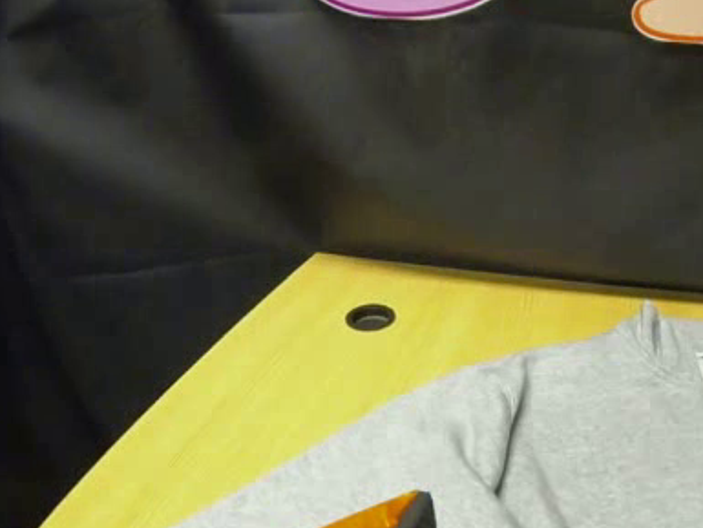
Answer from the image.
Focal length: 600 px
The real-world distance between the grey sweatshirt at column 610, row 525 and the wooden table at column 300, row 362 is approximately 13 inches.
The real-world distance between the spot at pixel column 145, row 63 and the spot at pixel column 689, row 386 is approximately 28 inches.
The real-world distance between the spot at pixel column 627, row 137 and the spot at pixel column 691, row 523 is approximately 16 inches.
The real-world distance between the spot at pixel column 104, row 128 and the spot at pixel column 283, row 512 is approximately 22 inches.
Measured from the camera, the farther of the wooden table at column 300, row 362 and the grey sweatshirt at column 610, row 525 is the wooden table.
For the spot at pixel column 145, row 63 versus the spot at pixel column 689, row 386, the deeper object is the spot at pixel column 145, row 63.
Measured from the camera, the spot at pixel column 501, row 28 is 21 inches away.
